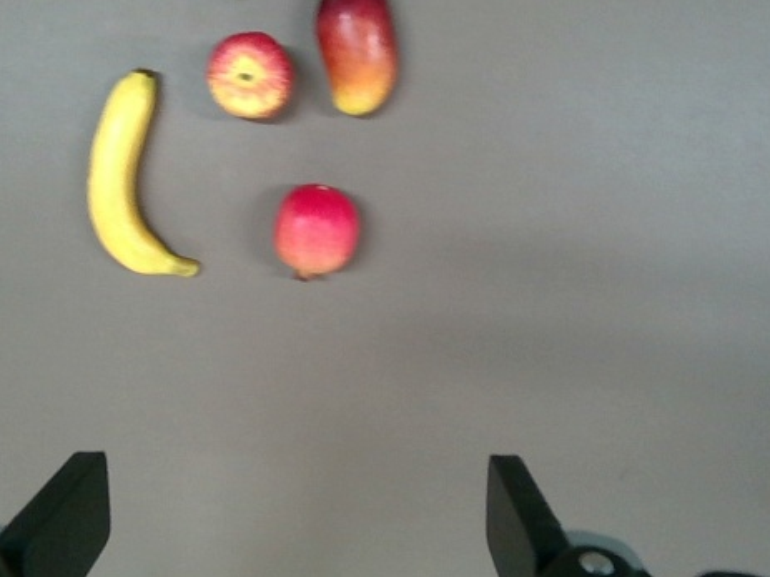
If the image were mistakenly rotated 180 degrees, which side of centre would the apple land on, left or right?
right
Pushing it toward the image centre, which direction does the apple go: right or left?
right
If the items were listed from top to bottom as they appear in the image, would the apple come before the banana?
yes
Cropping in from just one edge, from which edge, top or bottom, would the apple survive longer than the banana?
bottom
